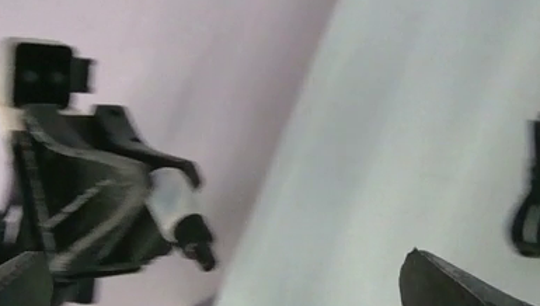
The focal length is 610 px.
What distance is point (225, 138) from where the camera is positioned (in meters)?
0.868

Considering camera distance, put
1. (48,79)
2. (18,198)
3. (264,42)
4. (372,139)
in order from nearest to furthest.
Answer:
(18,198)
(48,79)
(372,139)
(264,42)

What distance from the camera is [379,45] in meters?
0.704

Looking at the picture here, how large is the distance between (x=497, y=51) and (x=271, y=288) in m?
0.364

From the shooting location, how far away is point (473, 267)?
487mm

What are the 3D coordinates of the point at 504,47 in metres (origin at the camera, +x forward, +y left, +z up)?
(0.541, -0.201, 0.090)

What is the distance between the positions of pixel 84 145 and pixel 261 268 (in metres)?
0.477

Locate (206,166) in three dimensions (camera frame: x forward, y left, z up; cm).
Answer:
(86.7, 9.2, -2.0)

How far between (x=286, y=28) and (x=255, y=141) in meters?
0.165

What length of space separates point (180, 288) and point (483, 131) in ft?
1.717

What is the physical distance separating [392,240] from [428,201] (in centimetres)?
5.3

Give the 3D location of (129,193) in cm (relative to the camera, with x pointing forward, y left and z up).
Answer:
(27.2, 6.5, -1.8)

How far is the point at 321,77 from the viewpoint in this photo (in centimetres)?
79.0

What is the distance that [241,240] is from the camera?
827 millimetres

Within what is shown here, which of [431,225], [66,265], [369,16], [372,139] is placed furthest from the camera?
[369,16]

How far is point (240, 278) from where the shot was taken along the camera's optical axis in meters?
0.797

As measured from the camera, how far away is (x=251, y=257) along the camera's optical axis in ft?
2.594

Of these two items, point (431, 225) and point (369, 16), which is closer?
point (431, 225)

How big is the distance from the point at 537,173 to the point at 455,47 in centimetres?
18.8

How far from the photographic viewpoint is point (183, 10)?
0.805m

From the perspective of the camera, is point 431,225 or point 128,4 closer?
point 431,225

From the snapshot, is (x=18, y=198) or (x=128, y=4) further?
(x=128, y=4)

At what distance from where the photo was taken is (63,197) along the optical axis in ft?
1.020
